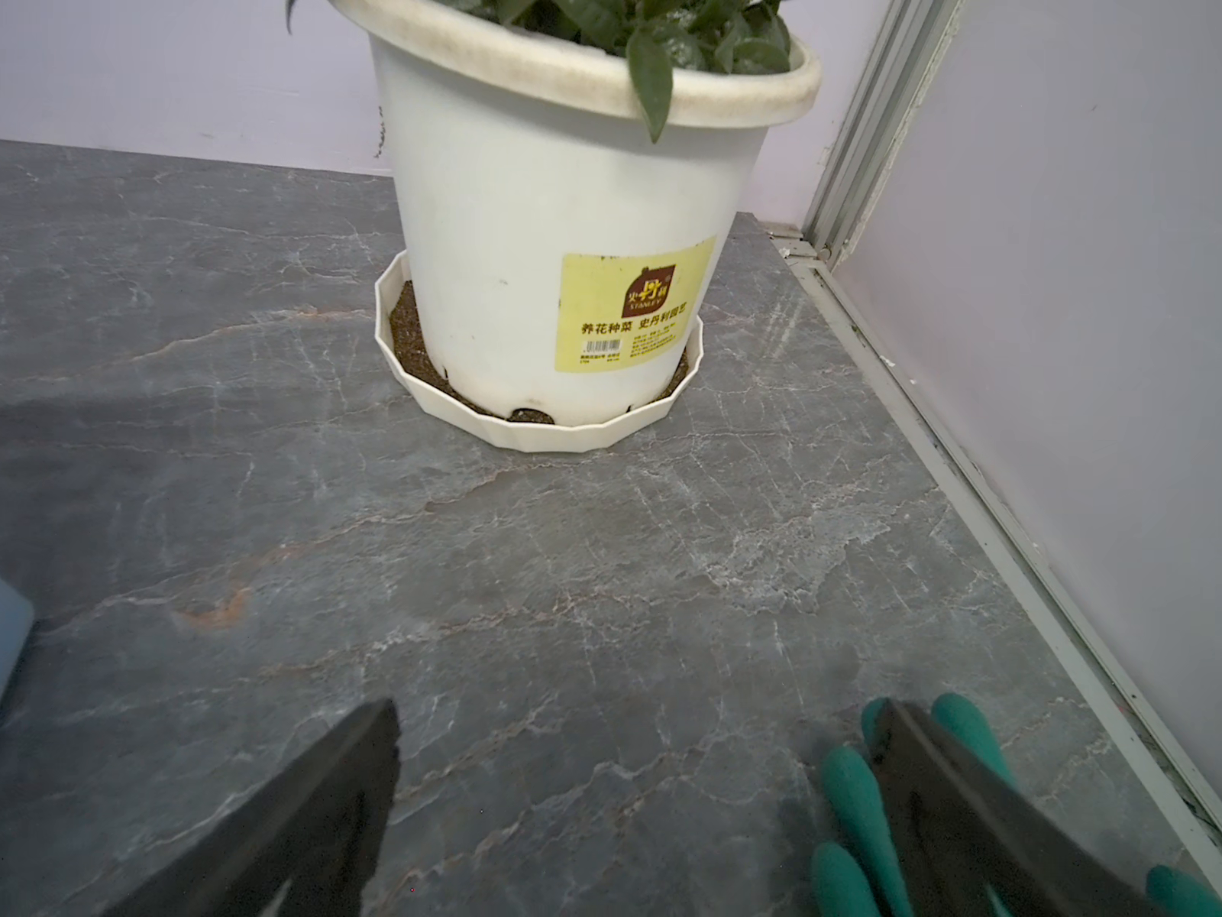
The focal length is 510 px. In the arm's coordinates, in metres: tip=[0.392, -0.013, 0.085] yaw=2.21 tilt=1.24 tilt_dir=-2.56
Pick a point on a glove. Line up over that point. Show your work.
Glove: at (856, 787)
Where the gripper would land: (589, 826)
Error right in the picture ≈ 0.077 m
Error up in the picture ≈ 0.010 m
Picture right, in the arm's axes = (cos(yaw), sin(yaw)) = (cos(2.21), sin(2.21)) = (-0.597, 0.803)
Picture up, in the arm's axes = (-sin(yaw), cos(yaw)) = (-0.803, -0.597)
Move = error right × picture right + error up × picture up = 0.077 × (-0.597, 0.803) + 0.010 × (-0.803, -0.597) = (-0.054, 0.056) m
New position = tip + move = (0.392, -0.013) + (-0.054, 0.056) = (0.338, 0.043) m
Length of the move = √((-0.054)² + 0.056²) = 0.078 m
Lined up already (within 0.02 m)? 0.078 ≥ 0.02, so no
